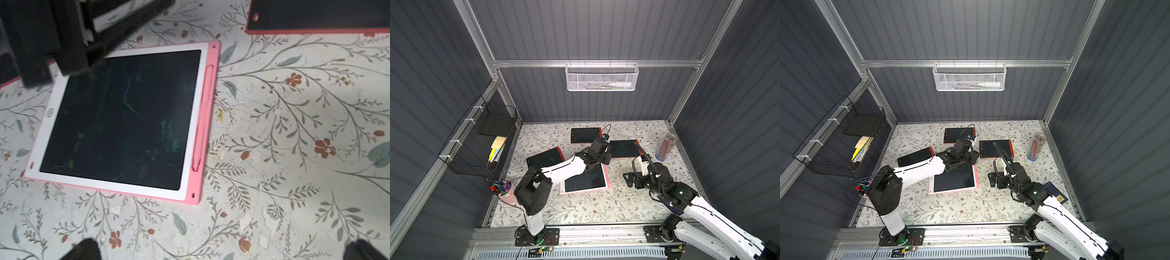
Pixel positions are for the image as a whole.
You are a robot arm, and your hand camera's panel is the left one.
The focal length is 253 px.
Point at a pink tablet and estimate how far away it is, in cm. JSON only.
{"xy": [118, 119], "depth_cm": 34.0}
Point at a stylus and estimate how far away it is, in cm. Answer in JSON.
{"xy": [202, 119], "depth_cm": 29.9}
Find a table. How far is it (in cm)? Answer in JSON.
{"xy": [383, 162], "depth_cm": 22.5}
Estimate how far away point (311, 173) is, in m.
0.24
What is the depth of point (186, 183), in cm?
27.8
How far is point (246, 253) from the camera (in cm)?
23.9
